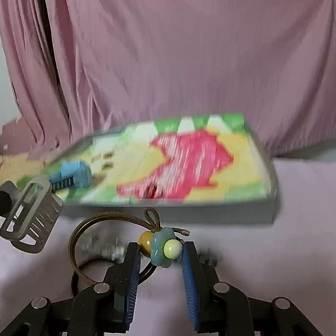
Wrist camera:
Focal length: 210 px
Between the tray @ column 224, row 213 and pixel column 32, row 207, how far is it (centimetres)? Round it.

Looks like 16 centimetres.

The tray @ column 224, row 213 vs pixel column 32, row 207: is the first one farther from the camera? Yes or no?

Yes

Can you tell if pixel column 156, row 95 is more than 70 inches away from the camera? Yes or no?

No

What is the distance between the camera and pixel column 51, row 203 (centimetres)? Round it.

That's 15 centimetres.

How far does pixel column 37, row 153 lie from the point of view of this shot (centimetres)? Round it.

Roughly 153 centimetres from the viewpoint.

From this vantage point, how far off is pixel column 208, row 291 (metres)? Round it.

Close to 0.07 metres.

